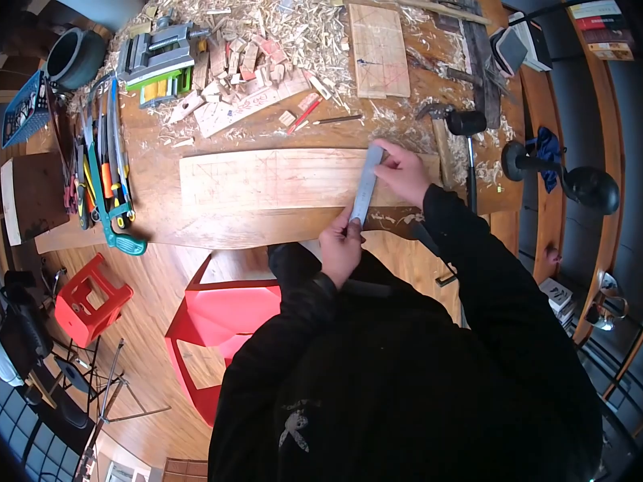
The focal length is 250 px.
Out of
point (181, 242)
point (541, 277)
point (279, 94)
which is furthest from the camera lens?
point (541, 277)

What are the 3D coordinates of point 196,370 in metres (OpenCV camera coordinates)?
(-0.878, 0.910, 1.404)

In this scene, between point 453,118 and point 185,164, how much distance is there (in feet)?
1.841

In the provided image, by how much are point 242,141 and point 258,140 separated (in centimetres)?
3.2

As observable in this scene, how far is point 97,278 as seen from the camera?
98.8 centimetres

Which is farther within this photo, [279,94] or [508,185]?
[508,185]

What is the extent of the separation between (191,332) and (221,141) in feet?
2.474

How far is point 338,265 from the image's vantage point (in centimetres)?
40.9

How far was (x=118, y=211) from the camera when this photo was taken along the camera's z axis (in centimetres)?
40.6

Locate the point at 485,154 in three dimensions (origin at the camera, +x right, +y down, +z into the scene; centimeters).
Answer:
(41.5, -21.7, 49.8)

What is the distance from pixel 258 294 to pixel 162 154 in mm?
596

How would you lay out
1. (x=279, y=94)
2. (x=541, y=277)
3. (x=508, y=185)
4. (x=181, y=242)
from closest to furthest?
(x=279, y=94) → (x=181, y=242) → (x=508, y=185) → (x=541, y=277)

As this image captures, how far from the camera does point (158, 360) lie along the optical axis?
55.61 inches

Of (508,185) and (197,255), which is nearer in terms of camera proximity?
(508,185)

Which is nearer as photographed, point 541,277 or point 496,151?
point 496,151

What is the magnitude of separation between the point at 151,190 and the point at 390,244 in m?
1.172

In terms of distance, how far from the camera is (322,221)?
0.504 metres

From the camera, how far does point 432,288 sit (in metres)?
1.513

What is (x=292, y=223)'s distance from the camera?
1.665 feet

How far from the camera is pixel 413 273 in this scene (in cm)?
141.4

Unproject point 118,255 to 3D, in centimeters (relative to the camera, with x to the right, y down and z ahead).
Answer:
(-125.3, 9.5, 114.5)

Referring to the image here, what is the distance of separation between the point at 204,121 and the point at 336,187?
0.970 ft

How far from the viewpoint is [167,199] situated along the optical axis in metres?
0.449
